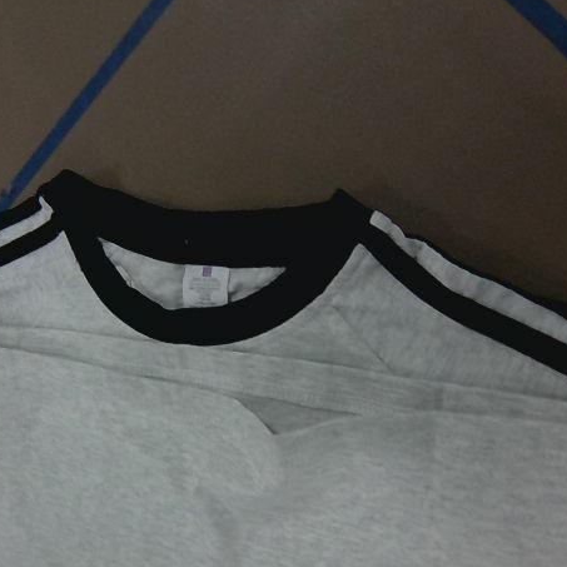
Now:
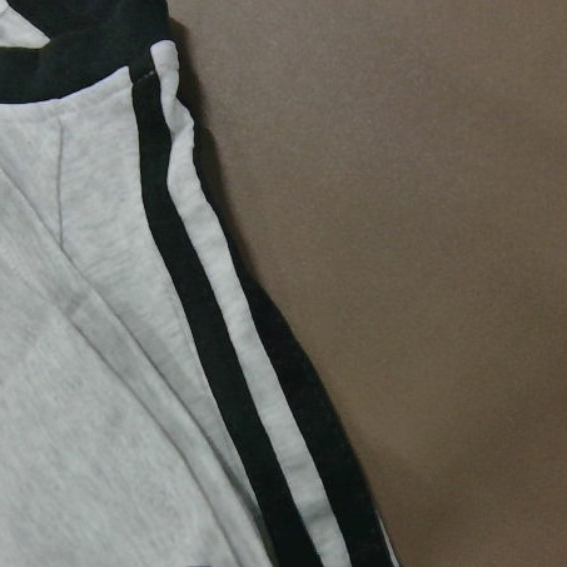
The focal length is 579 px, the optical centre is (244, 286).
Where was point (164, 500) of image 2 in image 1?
out of view
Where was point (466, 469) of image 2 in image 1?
out of view
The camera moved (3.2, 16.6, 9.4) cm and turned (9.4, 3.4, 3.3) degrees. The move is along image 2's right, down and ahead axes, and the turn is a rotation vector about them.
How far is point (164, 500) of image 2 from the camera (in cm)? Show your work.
Same point in image 1: out of view, so can't triangulate
Depth: about 17.2 cm
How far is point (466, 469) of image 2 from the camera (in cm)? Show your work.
Same point in image 1: out of view, so can't triangulate
Depth: about 14.9 cm
